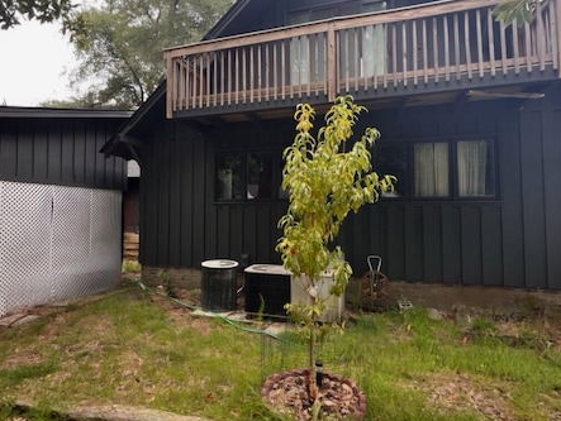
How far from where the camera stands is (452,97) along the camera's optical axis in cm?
556

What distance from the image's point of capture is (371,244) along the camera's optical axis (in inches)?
248

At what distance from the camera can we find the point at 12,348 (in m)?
4.48

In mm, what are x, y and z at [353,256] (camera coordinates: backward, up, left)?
(-6375, -778, -1258)

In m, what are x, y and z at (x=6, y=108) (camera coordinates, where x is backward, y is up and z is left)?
(-5.70, 1.73, 4.60)

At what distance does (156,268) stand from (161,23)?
1451 centimetres

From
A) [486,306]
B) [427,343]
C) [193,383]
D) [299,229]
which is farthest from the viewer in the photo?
[486,306]

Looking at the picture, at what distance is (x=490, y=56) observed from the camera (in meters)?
4.75

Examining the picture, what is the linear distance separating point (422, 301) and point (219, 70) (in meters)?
5.52

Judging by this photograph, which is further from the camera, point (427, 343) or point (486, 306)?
point (486, 306)

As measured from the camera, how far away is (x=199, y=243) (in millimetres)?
7332

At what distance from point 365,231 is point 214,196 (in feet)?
9.95

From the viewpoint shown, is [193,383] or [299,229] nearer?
[299,229]

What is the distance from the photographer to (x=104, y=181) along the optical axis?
26.7 ft

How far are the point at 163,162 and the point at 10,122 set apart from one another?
9.21 ft

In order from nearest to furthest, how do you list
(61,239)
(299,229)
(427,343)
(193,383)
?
(299,229)
(193,383)
(427,343)
(61,239)

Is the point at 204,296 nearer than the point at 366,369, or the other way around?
the point at 366,369

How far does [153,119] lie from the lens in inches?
296

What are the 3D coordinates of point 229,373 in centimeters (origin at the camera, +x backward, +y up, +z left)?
(-364, -162, 52)

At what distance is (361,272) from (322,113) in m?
2.85

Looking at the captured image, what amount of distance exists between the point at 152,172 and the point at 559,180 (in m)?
7.26

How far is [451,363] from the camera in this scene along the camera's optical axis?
4071 millimetres

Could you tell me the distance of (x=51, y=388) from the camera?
3.40m
